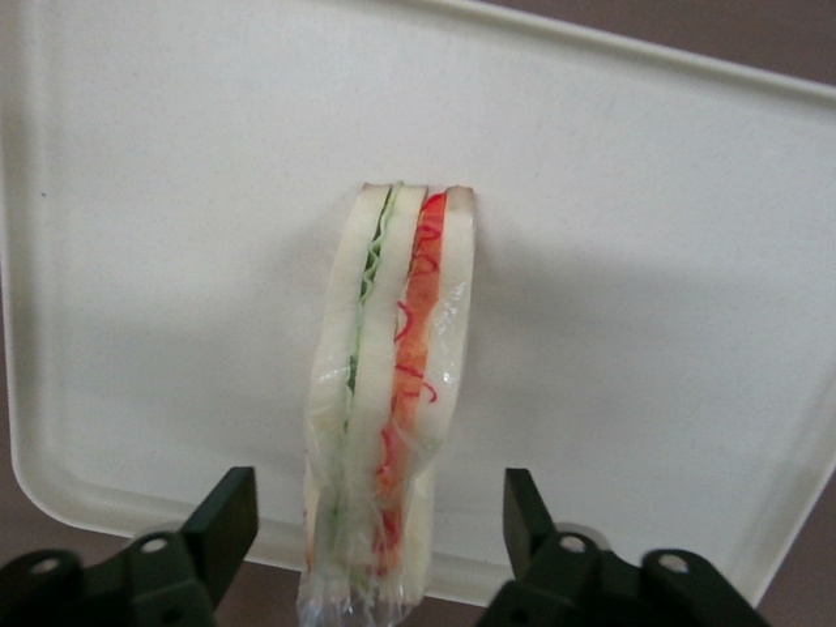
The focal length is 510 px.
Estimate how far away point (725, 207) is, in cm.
20.6
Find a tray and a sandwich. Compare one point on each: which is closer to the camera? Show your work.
Tray: pixel (196, 196), depth ≈ 21.2 cm
Sandwich: pixel (392, 392), depth ≈ 15.5 cm
Comparison: 15.5 < 21.2
Closer to the camera: sandwich
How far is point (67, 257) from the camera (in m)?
0.223
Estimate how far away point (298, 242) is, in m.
0.217
